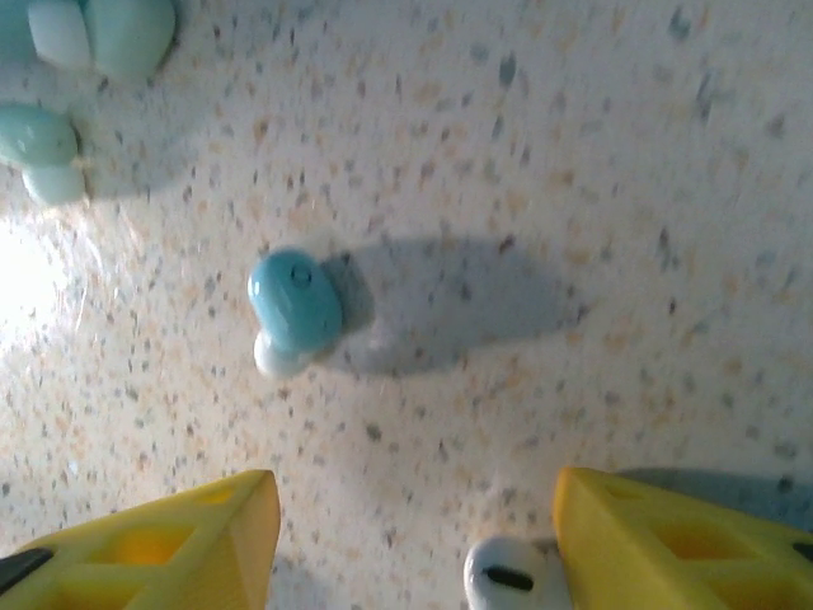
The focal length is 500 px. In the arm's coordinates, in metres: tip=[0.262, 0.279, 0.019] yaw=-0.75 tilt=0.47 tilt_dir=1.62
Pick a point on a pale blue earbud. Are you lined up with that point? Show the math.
Pale blue earbud: pixel (295, 309)
Spot straight below the gripper: (432, 471)
Gap right in the image ≈ -0.023 m
Gap up in the image ≈ 0.035 m
Image right, in the arm's axes = (cos(yaw), sin(yaw)) = (cos(-0.75), sin(-0.75)) = (0.732, -0.682)
Image up, in the arm's axes = (-sin(yaw), cos(yaw)) = (0.682, 0.732)
Move = gap right * image right + gap up * image up = -0.023 * (0.732, -0.682) + 0.035 * (0.682, 0.732) = (0.007, 0.041) m
Goal = tip + move = (0.262, 0.279) + (0.007, 0.041) = (0.269, 0.320) m
Distance to move = sqrt(0.007^2 + 0.041^2) = 0.042 m
Lined up (within 0.02 m)? 0.042 >= 0.02, so no
